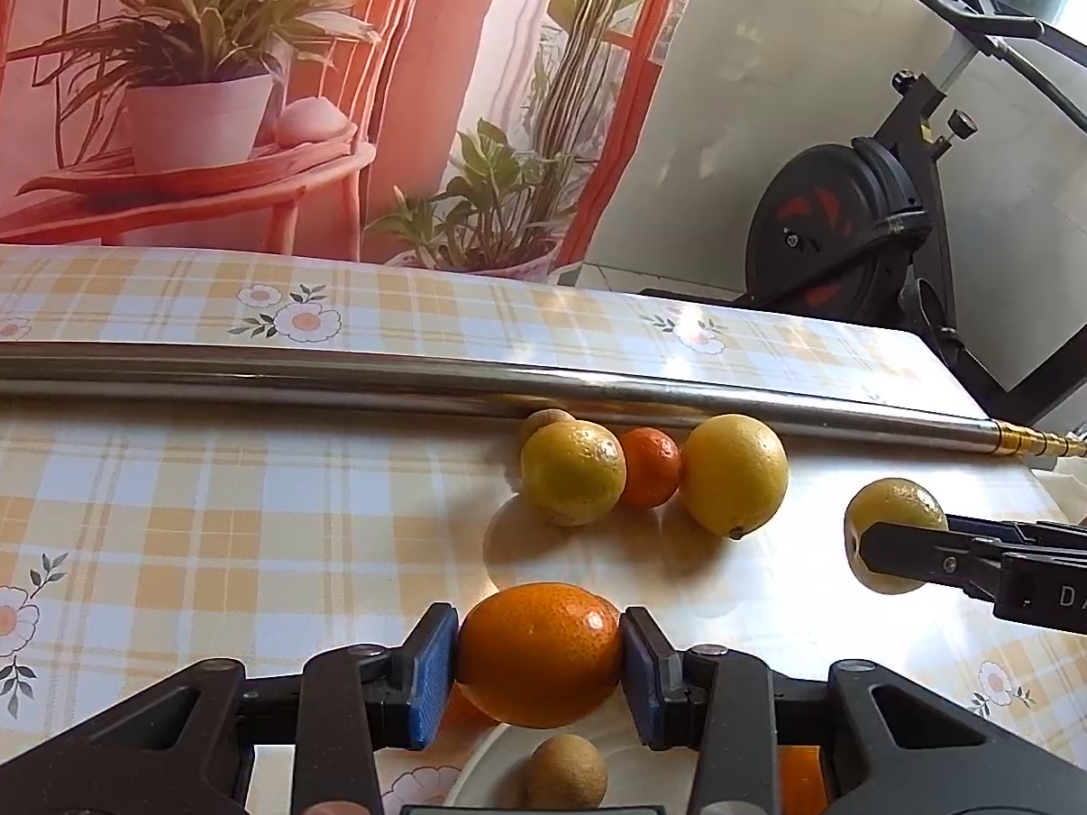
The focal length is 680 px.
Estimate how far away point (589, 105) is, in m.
0.838
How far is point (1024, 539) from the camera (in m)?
0.228
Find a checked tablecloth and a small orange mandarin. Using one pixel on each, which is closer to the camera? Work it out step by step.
Checked tablecloth: pixel (142, 527), depth ~ 24.0 cm
Small orange mandarin: pixel (652, 466), depth ~ 30.6 cm
Compare the depths: 24.0 < 30.6
Closer to the camera: checked tablecloth
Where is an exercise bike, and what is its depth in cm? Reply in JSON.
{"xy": [890, 212], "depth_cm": 103.6}
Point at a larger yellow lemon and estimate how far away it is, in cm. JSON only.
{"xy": [735, 475], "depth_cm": 30.0}
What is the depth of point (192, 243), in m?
0.553
